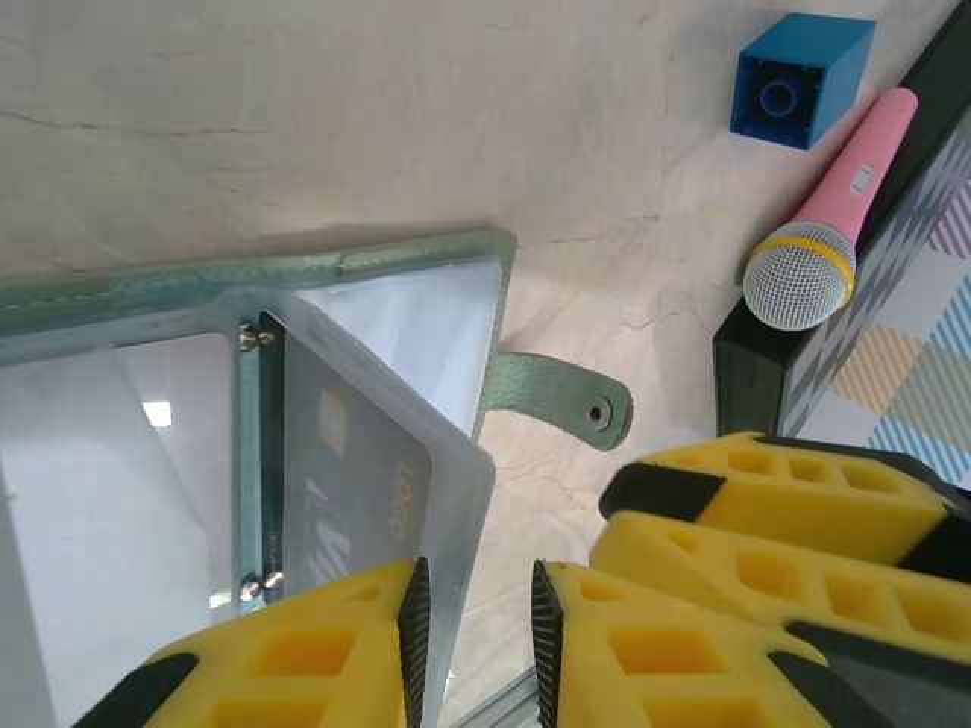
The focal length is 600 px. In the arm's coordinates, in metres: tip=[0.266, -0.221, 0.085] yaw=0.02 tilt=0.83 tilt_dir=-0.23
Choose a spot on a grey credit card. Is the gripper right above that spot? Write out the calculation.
Grey credit card: at (358, 470)
Where the gripper would land: (422, 542)
Error right in the picture ≈ 0.005 m, after correcting for the viewing angle (in raw pixels, the point is left of the landing spot)
Error up in the picture ≈ -0.003 m
Picture right, in the arm's axes = (cos(yaw), sin(yaw)) = (cos(0.02), sin(0.02)) = (1.000, 0.020)
Picture up, in the arm's axes = (-sin(yaw), cos(yaw)) = (-0.020, 1.000)
Move = error right * picture right + error up * picture up = 0.005 * (1.000, 0.020) + (-0.003) * (-0.020, 1.000) = (0.005, -0.003) m
New position = tip + move = (0.266, -0.221) + (0.005, -0.003) = (0.271, -0.224) m
Length of the move = sqrt(0.005^2 + (-0.003)^2) = 0.006 m
Lined up (within 0.02 m)? 0.006 < 0.02, so yes
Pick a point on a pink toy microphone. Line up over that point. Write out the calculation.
Pink toy microphone: at (800, 272)
Where the gripper would land: (422, 542)
Error right in the picture ≈ 0.262 m
Error up in the picture ≈ -0.056 m, after correcting for the viewing angle (in raw pixels, the point is above the landing spot)
Picture right, in the arm's axes = (cos(yaw), sin(yaw)) = (cos(0.02), sin(0.02)) = (1.000, 0.020)
Picture up, in the arm's axes = (-sin(yaw), cos(yaw)) = (-0.020, 1.000)
Move = error right * picture right + error up * picture up = 0.262 * (1.000, 0.020) + (-0.056) * (-0.020, 1.000) = (0.263, -0.051) m
New position = tip + move = (0.266, -0.221) + (0.263, -0.051) = (0.529, -0.272) m
Length of the move = sqrt(0.263^2 + (-0.051)^2) = 0.268 m
Already lined up (within 0.02 m)? 0.268 >= 0.02, so no
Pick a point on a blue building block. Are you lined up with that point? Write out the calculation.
Blue building block: at (797, 82)
Where the gripper would land: (422, 542)
Error right in the picture ≈ 0.207 m
Error up in the picture ≈ 0.038 m
Picture right, in the arm's axes = (cos(yaw), sin(yaw)) = (cos(0.02), sin(0.02)) = (1.000, 0.020)
Picture up, in the arm's axes = (-sin(yaw), cos(yaw)) = (-0.020, 1.000)
Move = error right * picture right + error up * picture up = 0.207 * (1.000, 0.020) + 0.038 * (-0.020, 1.000) = (0.206, 0.042) m
New position = tip + move = (0.266, -0.221) + (0.206, 0.042) = (0.472, -0.179) m
Length of the move = sqrt(0.206^2 + 0.042^2) = 0.210 m
Lined up (within 0.02 m)? 0.210 >= 0.02, so no
